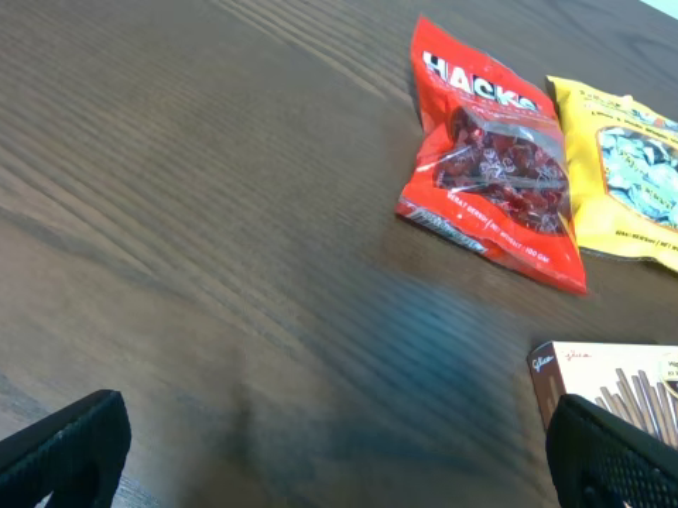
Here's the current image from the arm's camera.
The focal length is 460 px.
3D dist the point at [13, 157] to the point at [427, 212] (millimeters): 195
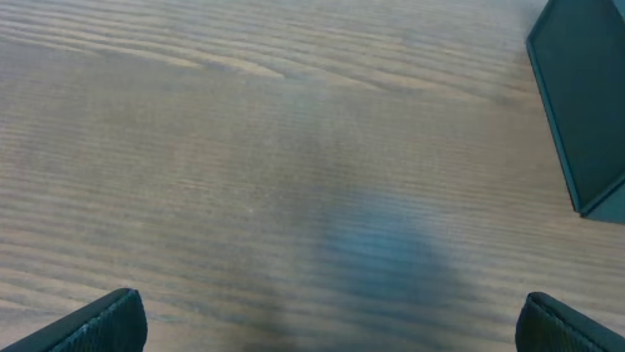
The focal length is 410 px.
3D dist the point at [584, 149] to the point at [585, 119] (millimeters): 20
